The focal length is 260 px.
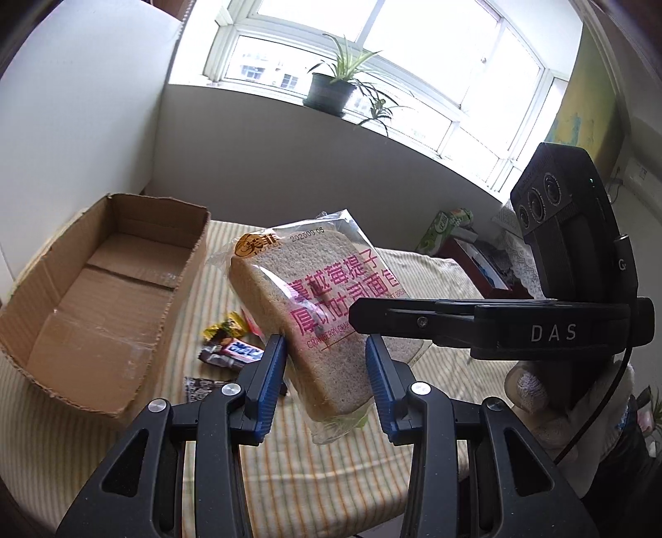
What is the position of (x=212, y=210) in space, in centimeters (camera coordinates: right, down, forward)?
(-38.1, -21.4, 77.7)

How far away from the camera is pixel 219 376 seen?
7.99 inches

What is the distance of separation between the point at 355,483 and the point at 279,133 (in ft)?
2.627

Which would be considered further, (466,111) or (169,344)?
(466,111)

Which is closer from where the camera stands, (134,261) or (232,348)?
(232,348)

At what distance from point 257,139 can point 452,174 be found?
75.3cm

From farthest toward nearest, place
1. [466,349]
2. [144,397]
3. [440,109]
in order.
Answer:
[440,109], [466,349], [144,397]

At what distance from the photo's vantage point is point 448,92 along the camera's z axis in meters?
1.303

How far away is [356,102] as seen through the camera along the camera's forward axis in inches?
50.77

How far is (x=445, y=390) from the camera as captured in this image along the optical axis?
279 millimetres

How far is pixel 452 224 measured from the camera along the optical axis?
93.6 cm

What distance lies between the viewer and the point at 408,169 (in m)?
0.843

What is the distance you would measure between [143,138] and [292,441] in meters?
0.745

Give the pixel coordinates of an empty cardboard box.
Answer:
(104,298)

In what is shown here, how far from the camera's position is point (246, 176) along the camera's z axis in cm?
73.4

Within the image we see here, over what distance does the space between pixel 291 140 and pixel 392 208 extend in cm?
47.0

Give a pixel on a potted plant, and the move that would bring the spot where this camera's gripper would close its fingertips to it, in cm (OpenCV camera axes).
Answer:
[335,89], offset (2.8, -58.4, 48.0)

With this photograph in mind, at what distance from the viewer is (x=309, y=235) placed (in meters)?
0.152

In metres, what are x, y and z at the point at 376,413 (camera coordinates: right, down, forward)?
(0.051, 0.142, 0.229)
